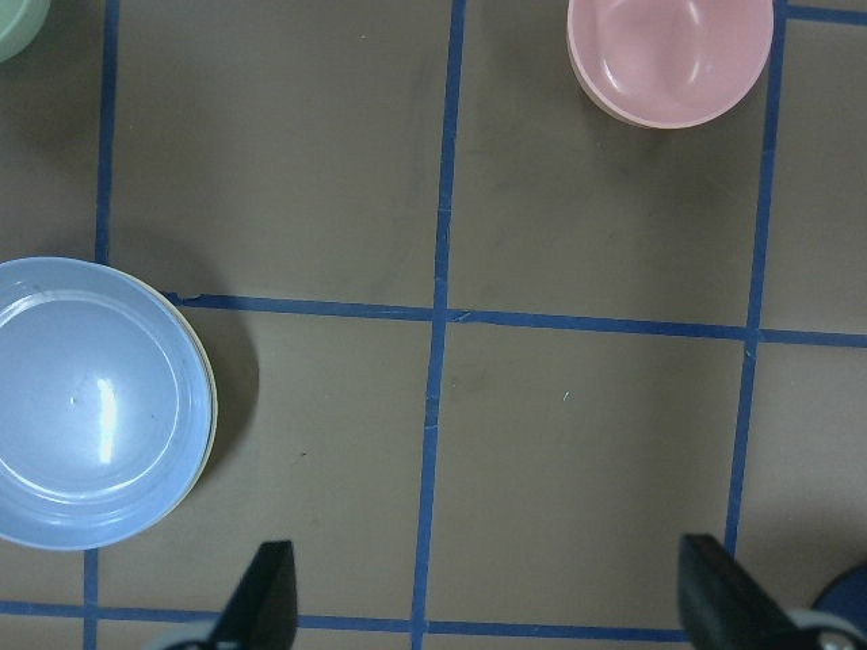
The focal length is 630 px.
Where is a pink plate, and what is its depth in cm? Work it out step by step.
Location: (664, 64)
Edges: (573, 64), (763, 64)
Apparent size = 763 − 573 = 190 px
Physical size ≈ 12.7 cm
Depth = focal length × physical size / apparent size = 630 × 12.7 / 190 = 42.1 cm
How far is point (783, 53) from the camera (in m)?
0.466
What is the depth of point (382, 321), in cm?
46.7
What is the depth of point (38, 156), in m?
0.450
